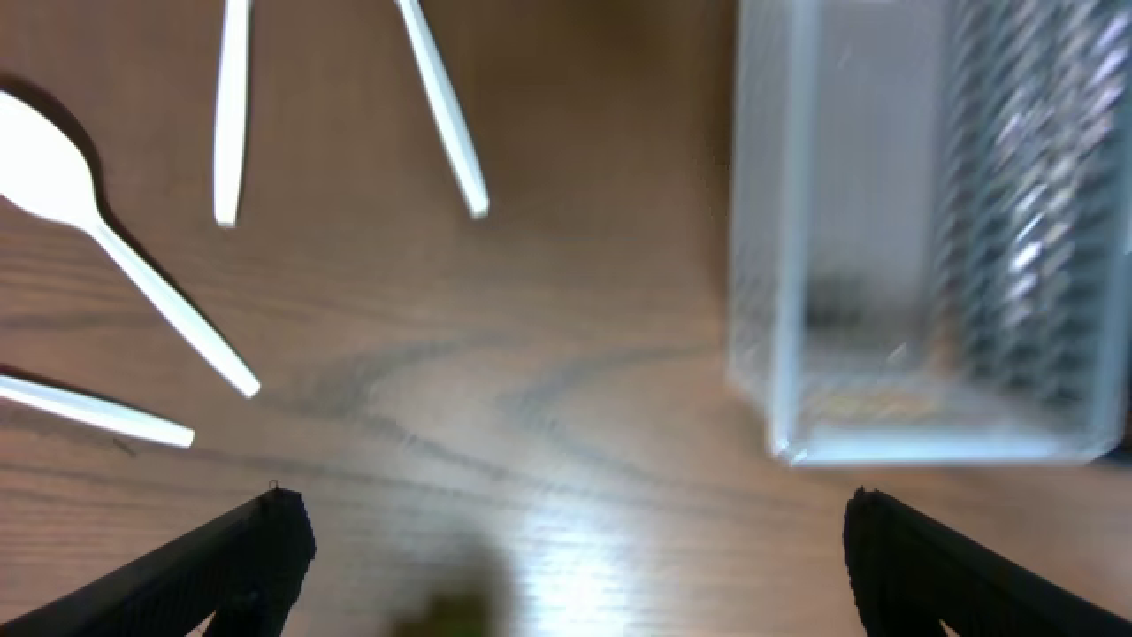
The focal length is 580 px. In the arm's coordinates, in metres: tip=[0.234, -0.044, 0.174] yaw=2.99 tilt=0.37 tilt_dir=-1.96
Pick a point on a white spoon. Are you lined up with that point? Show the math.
White spoon: pixel (45, 170)
Spot straight below the gripper: (532, 351)
Gap right in the picture ≈ -0.216 m
Gap up in the picture ≈ 0.080 m
Picture right, in the arm's axes = (cos(yaw), sin(yaw)) = (cos(2.99), sin(2.99)) = (-0.989, 0.151)
Picture up, in the arm's axes = (-sin(yaw), cos(yaw)) = (-0.151, -0.989)
Move = gap right * picture right + gap up * picture up = -0.216 * (-0.989, 0.151) + 0.080 * (-0.151, -0.989) = (0.202, -0.112) m
Target = tip + move = (0.234, -0.044) + (0.202, -0.112) = (0.436, -0.156) m
Length of the move = sqrt(0.202^2 + (-0.112)^2) = 0.231 m
Lined up (within 0.02 m)? 0.231 >= 0.02, so no
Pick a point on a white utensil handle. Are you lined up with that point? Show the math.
White utensil handle: pixel (183, 315)
Spot straight below the gripper: (532, 351)
Gap right in the picture ≈ -0.164 m
Gap up in the picture ≈ 0.016 m
Picture right, in the arm's axes = (cos(yaw), sin(yaw)) = (cos(2.99), sin(2.99)) = (-0.989, 0.151)
Picture up, in the arm's axes = (-sin(yaw), cos(yaw)) = (-0.151, -0.989)
Move = gap right * picture right + gap up * picture up = -0.164 * (-0.989, 0.151) + 0.016 * (-0.151, -0.989) = (0.160, -0.041) m
Target = tip + move = (0.234, -0.044) + (0.160, -0.041) = (0.394, -0.085) m
Length of the move = sqrt(0.160^2 + (-0.041)^2) = 0.165 m
Lined up (within 0.02 m)? 0.165 >= 0.02, so no
